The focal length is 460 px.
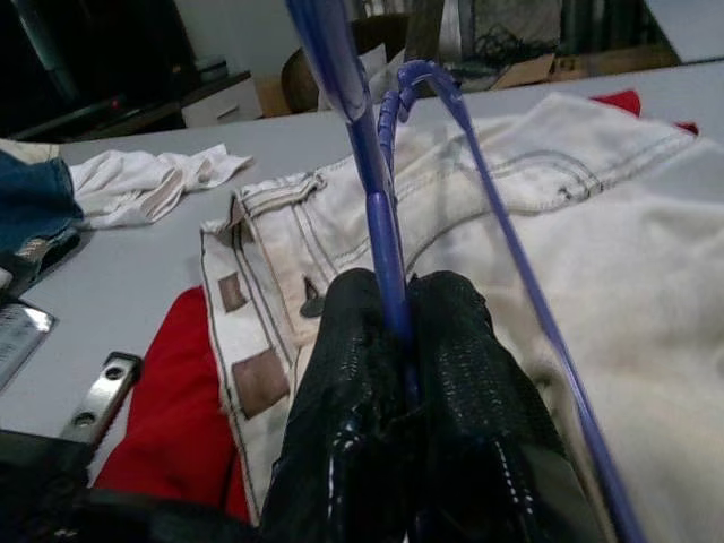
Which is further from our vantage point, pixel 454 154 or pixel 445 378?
pixel 454 154

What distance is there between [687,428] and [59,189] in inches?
22.12

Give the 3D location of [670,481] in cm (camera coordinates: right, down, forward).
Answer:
(7.7, 5.3, 11.6)

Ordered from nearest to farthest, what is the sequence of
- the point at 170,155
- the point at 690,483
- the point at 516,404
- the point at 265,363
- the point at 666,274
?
1. the point at 516,404
2. the point at 690,483
3. the point at 666,274
4. the point at 265,363
5. the point at 170,155

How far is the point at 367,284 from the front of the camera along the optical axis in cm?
8.5

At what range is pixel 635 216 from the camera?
18.8 centimetres

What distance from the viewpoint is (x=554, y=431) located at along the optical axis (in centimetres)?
6.1

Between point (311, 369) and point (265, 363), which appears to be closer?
point (311, 369)

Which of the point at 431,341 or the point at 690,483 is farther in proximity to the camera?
the point at 690,483

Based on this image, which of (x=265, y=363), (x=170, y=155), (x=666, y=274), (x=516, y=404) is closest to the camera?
(x=516, y=404)

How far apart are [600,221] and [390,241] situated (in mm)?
136

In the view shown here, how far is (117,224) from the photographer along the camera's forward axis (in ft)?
1.560

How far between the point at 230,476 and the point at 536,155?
204 mm

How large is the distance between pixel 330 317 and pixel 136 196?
522 mm

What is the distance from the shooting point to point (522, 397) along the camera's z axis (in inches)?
2.39

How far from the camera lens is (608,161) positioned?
221 mm

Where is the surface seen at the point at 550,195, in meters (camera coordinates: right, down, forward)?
(0.086, -0.034, 0.210)

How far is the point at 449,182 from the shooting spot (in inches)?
9.00

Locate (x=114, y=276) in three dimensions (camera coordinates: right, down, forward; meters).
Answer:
(-0.206, 0.006, 0.377)

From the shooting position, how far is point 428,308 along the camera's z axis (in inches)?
3.09

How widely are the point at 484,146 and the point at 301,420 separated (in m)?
0.210

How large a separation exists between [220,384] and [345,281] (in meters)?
0.163

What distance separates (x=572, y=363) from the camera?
126 mm
